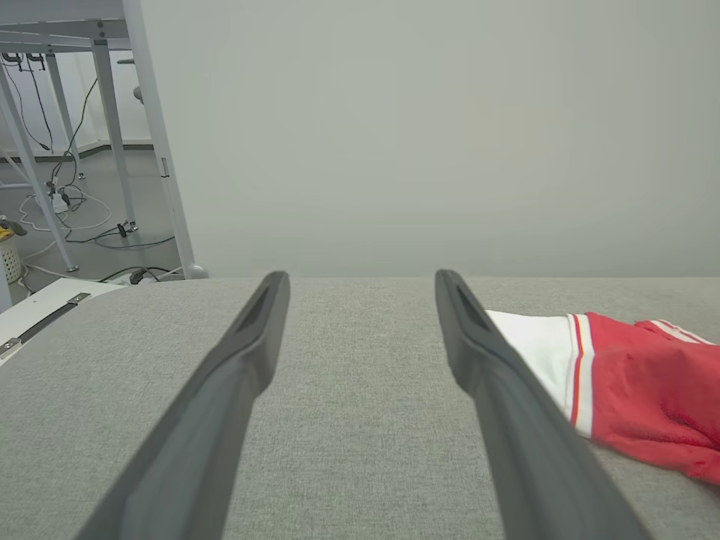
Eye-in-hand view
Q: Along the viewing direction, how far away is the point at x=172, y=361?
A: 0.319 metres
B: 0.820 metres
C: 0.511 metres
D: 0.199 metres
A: A
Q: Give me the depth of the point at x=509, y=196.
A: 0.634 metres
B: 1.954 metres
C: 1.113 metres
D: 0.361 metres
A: A
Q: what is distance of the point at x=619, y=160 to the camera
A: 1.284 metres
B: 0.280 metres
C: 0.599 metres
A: C
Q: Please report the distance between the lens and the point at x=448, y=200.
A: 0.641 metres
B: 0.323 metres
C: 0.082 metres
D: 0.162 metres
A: A
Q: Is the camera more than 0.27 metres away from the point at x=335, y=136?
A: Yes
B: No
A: A
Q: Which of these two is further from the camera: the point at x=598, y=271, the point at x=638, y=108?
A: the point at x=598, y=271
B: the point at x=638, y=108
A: A
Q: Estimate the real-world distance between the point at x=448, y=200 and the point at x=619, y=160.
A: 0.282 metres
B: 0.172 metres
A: A
